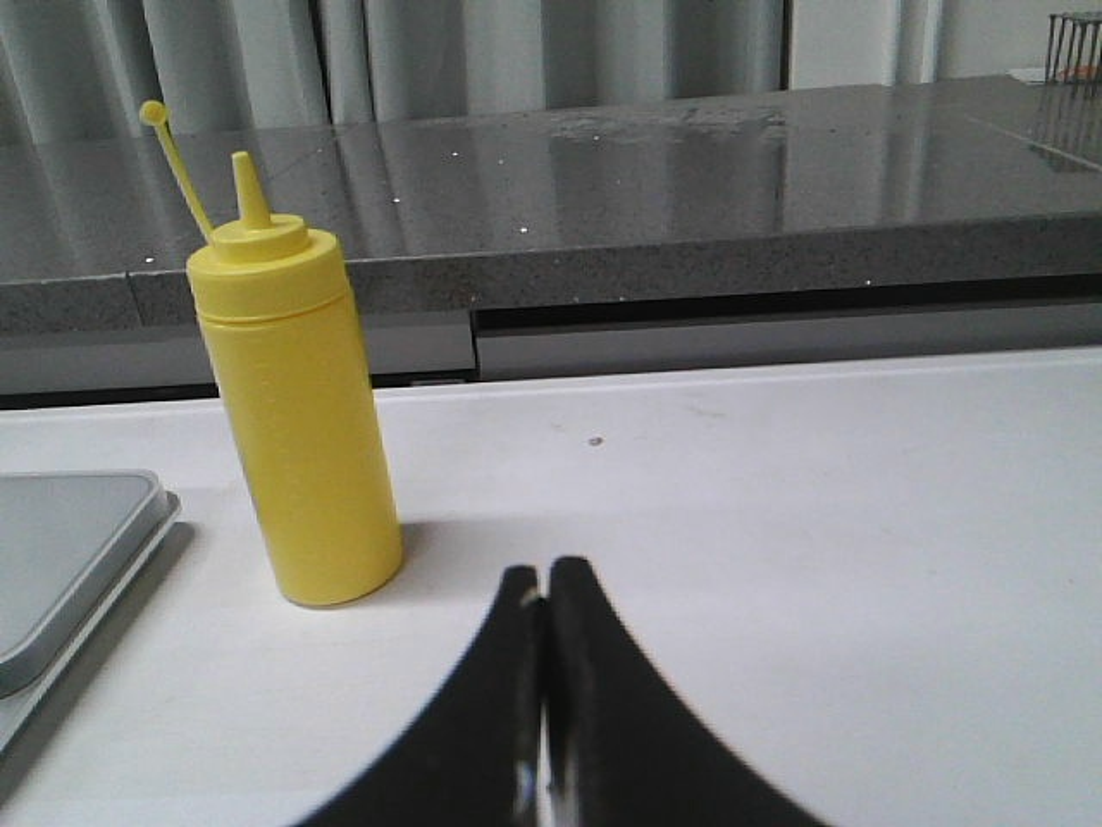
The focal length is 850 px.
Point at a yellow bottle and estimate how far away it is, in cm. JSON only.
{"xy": [269, 279], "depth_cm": 32.6}
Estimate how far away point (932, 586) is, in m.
0.377
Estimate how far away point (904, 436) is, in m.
0.491
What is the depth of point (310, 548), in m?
0.379
